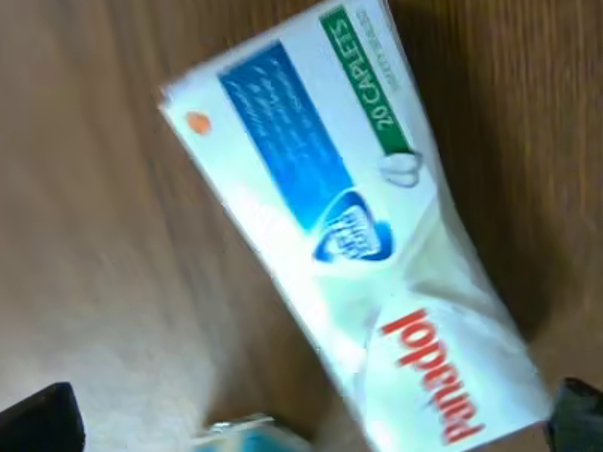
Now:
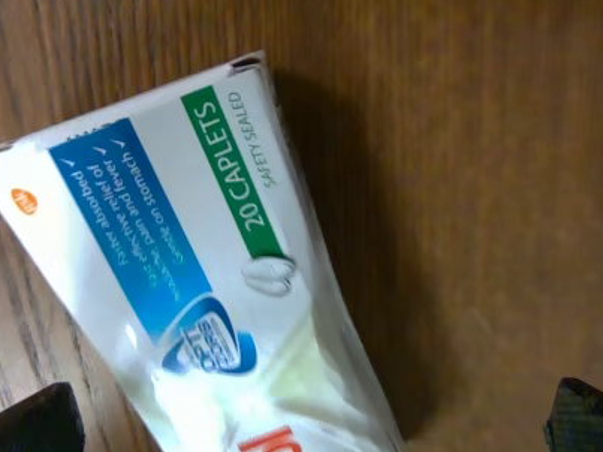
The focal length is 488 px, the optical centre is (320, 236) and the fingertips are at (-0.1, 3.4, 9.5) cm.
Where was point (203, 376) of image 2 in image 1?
[349, 263]
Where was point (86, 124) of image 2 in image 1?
[244, 50]
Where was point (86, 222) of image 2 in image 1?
[249, 133]
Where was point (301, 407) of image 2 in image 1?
[433, 289]
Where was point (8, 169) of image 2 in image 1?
[184, 95]
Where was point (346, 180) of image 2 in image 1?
[450, 93]
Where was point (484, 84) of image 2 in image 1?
out of view
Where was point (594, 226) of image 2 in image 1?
out of view
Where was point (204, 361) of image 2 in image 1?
[349, 250]
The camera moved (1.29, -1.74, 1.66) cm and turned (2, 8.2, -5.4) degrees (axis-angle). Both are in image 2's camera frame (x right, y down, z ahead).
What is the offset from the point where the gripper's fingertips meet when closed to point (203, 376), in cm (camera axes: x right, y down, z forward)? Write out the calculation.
In image 1: (349, 263)
Lens distortion: small
Without the rotation = (349, 263) rotated by (-2, -8.2, 5.4) degrees = (276, 280)
Parallax in y = 280 − 376 = -96 px
Pixels from centre = 280 − 236 = 44 px
Depth = (focal length × move down − pixels from centre × move ahead) ÷ parallax = (488 × (-1.74) − 44 × 1.66) ÷ (-96) = (-849.12 − 73.04) ÷ (-96) = -922.16 ÷ (-96) = 9.6 cm
Right of the camera = (x − centre x) × depth ÷ focal length = (203 − 320) × 9.6 ÷ 488 = -2.3 cm
Down from the camera = (y − centre y) × depth ÷ focal length = (376 − 236) × 9.6 ÷ 488 = 2.8 cm
From the fingertips = (right, down, depth) − fingertips = (-2.3, 2.8, 9.6) − (-0.1, 3.4, 9.5) = (-2.2, -0.6, 0.1) cm
Between the fingers? maybe
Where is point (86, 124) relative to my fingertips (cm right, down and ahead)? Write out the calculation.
In image 1: (244, 50)
Lens distortion: small
Without the rotation = (244, 50) rotated by (-2, -8.2, 5.4) degrees = (190, 54)
Parallax in x = 190 − 86 = 104 px
Pixels from centre = 190 − 320 = -130 px
Depth = (focal length × move right − pixels from centre × move ahead) ÷ parallax = (488 × 1.29 − (-130) × 1.66) ÷ 104 = (629.52 − (-215.8)) ÷ 104 = 845.32 ÷ 104 = 8.1 cm
Right of the camera = (x − centre x) × depth ÷ focal length = (86 − 320) × 8.1 ÷ 488 = -3.9 cm
Down from the camera = (y − centre y) × depth ÷ focal length = (124 − 236) × 8.1 ÷ 488 = -1.9 cm
From the fingertips = (right, down, depth) − fingertips = (-3.9, -1.9, 8.1) − (-0.1, 3.4, 9.5) = (-3.8, -5.3, -1.4) cm
Between the fingers? no
